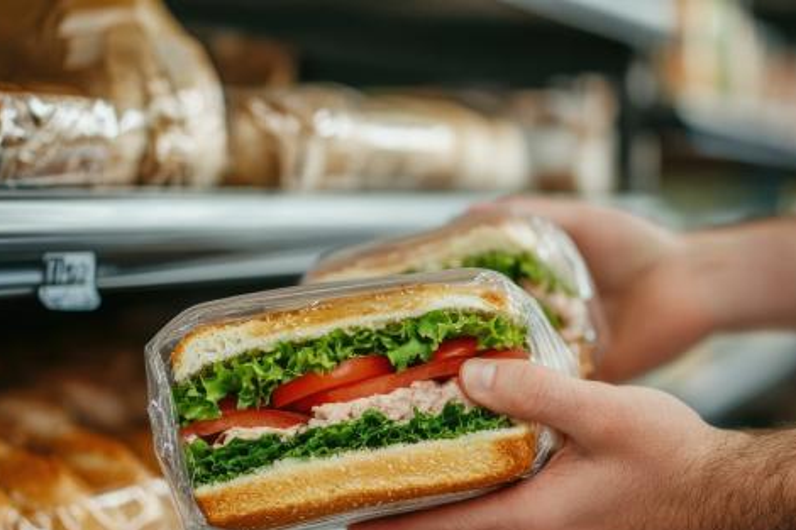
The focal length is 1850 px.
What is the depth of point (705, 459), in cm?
72.4
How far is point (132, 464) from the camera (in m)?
0.813
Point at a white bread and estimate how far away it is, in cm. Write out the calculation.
Pixel: (368, 480)
Endpoints: (202, 510), (534, 449)
Apparent span = √((534 − 202)² + (510 − 449)²) = 338 px
Real span ≈ 12.7 cm
Distance = focal length × real span ÷ apparent span = 1850 × 12.7 ÷ 338 = 69.5 cm
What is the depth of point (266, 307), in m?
0.701
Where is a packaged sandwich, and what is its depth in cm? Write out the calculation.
Pixel: (339, 400)
Endpoints: (156, 437), (573, 359)
Apparent span = √((573 − 156)² + (437 − 359)²) = 424 px
Real span ≈ 16.0 cm
Distance = focal length × real span ÷ apparent span = 1850 × 16.0 ÷ 424 = 69.8 cm
